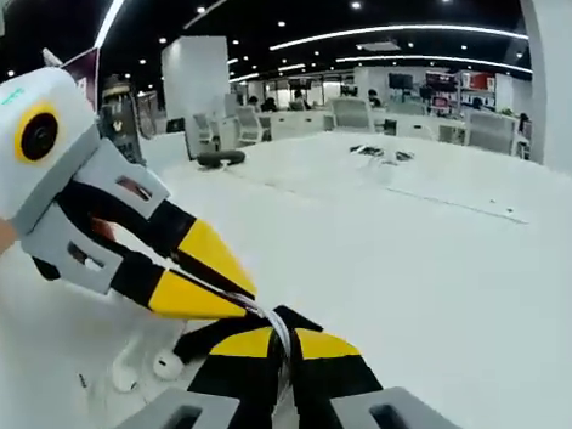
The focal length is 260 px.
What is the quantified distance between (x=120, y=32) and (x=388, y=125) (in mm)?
4485

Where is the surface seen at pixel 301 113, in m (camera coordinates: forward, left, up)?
(2.761, -0.179, 1.148)

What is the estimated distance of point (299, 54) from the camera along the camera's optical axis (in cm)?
481.0

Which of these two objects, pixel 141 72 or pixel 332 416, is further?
pixel 141 72

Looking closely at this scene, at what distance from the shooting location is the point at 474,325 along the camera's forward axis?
119mm

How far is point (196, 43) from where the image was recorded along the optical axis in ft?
12.651

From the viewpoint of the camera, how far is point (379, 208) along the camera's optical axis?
1.003ft

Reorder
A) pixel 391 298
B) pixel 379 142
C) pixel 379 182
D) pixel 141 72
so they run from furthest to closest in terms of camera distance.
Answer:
pixel 141 72 > pixel 379 142 > pixel 379 182 > pixel 391 298

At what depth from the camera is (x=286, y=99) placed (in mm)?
5181

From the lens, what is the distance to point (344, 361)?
78mm

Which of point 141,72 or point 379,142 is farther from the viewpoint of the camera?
point 141,72

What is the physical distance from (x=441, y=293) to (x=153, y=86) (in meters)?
5.872

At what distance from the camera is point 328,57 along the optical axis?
4791mm

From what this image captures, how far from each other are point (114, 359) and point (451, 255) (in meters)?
0.272

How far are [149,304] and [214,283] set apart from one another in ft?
0.123

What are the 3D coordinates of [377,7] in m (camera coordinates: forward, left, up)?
(3.118, -1.556, 3.544)

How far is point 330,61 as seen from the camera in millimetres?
4837

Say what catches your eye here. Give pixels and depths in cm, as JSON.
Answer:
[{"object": "desk", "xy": [445, 258], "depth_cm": 19.2}]
